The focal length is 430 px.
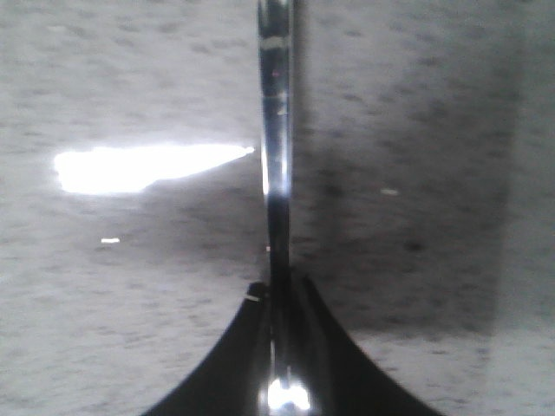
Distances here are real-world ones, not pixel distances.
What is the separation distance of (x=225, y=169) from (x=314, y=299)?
0.04 m

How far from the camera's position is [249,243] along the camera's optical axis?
0.12 meters

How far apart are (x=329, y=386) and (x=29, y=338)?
0.12m

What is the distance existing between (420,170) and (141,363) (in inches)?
4.19

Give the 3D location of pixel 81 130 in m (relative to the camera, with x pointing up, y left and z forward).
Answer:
(0.018, 0.052, 0.116)

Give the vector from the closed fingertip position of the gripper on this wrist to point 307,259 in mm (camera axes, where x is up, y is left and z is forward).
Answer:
(14, -6, 7)

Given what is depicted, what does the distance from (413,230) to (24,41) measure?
0.11m

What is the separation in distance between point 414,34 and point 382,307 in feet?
0.25

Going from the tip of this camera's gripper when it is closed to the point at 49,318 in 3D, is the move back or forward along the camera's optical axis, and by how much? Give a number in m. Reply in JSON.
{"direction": "forward", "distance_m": 0.022}

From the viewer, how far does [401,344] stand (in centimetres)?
13.1

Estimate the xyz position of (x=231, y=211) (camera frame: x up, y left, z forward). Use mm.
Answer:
(-4, 12, 121)

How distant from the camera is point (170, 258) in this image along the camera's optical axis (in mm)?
127

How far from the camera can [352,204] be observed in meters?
0.12

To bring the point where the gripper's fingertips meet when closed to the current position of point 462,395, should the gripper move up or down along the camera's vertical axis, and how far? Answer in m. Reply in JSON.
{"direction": "down", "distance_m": 0.030}

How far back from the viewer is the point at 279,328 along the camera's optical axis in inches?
4.71

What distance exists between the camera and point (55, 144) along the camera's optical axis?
0.12 meters

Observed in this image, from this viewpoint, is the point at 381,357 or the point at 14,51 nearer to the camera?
the point at 14,51

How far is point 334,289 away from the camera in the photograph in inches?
4.97

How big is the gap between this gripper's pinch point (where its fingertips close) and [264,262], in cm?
1.7

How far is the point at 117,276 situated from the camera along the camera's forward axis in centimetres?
13.1

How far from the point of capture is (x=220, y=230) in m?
0.12

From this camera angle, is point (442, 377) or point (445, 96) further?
point (442, 377)

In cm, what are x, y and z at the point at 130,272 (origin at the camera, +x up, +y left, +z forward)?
(-2.3, 4.4, 13.0)
